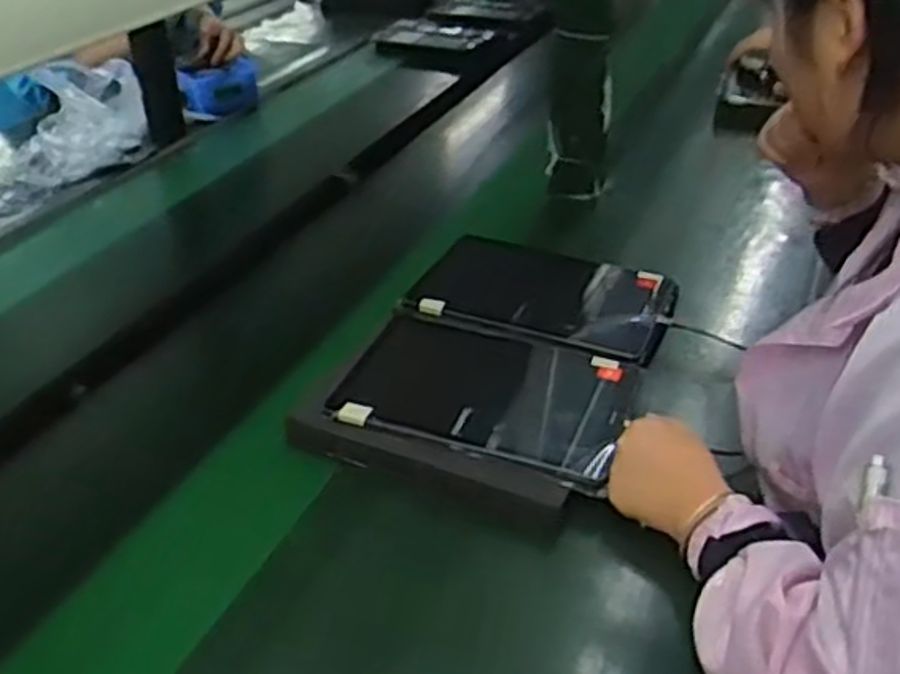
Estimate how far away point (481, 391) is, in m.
0.901
